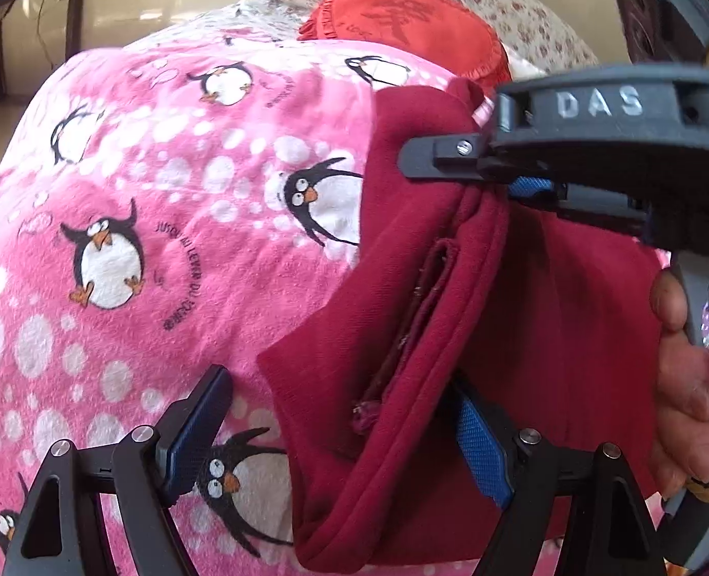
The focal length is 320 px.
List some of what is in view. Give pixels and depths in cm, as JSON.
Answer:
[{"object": "dark red garment", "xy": [442, 316], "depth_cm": 9.1}, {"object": "pink penguin blanket", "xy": [134, 213], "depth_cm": 11.8}]

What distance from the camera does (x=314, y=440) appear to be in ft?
0.323

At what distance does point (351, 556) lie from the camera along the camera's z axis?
0.247 ft

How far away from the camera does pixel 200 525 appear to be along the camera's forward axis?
80mm

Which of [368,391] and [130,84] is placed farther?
[130,84]

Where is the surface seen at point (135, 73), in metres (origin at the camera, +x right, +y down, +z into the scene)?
(-0.149, -0.151, 0.141)

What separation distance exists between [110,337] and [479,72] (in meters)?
0.631

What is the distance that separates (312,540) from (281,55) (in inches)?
12.25

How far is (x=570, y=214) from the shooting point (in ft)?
0.391

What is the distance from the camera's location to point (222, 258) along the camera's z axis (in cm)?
13.0

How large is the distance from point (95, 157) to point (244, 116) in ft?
0.306

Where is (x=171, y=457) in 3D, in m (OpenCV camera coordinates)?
(-0.046, 0.043, 0.062)

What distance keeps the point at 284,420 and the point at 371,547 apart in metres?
0.056

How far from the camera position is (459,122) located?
0.387 ft

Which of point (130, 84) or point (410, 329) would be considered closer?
point (410, 329)

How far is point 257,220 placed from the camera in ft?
0.475

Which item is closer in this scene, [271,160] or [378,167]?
[378,167]

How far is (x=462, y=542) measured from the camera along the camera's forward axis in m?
0.091
